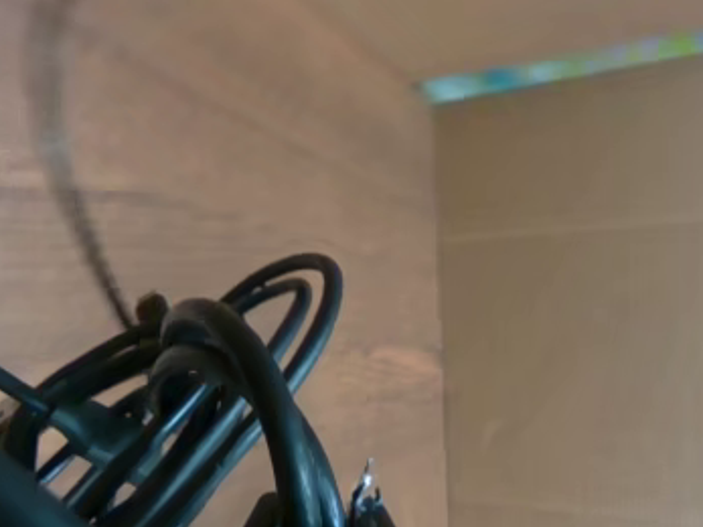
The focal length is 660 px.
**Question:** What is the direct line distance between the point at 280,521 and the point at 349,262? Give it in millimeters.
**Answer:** 649 mm

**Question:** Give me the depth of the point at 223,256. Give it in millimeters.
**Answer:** 532 mm

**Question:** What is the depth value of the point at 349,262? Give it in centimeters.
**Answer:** 73.0 cm

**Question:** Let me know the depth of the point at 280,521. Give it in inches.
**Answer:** 3.2 in

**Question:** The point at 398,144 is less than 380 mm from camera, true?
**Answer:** No

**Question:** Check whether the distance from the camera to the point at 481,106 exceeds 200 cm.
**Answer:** No

